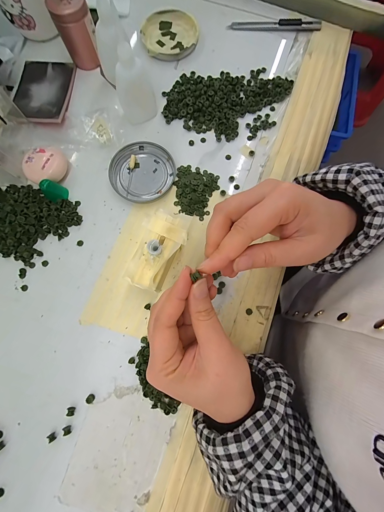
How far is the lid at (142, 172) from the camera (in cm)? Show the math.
Edge pixels: (108, 172), (176, 172)
True size ~ 8.4 cm
Size in the image = 176 - 108 = 68 px
Focal length ~ 230 px
Distance from the camera = focal length * true size / size in the image = 230 * 8.4 / 68 = 28.4 cm
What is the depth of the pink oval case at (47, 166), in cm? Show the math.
Edge pixels: (21, 166), (68, 166)
True size ~ 5.6 cm
Size in the image = 68 - 21 = 47 px
Distance from the camera = focal length * true size / size in the image = 230 * 5.6 / 47 = 27.4 cm
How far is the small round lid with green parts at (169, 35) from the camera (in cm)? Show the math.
Edge pixels: (140, 35), (198, 35)
True size ~ 8.4 cm
Size in the image = 198 - 140 = 58 px
Distance from the camera = focal length * true size / size in the image = 230 * 8.4 / 58 = 33.3 cm
